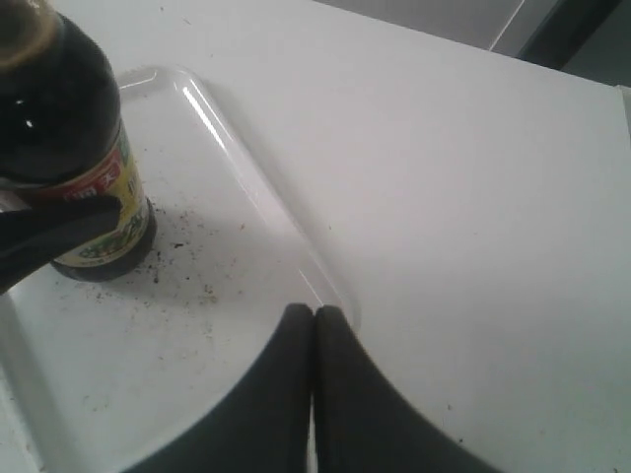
Q: As seen in the photo, which lies farther from the camera: point x=395, y=257 or point x=502, y=90? Format: JSON
A: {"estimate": "point x=502, y=90"}
Q: how far away is point x=475, y=167 from the camera in this shot
I need it in millimeters. Format: JSON
A: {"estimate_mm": 403}
Q: What's the depth of point x=336, y=380 in this frame, in millimeters? Format: JSON
A: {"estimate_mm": 83}
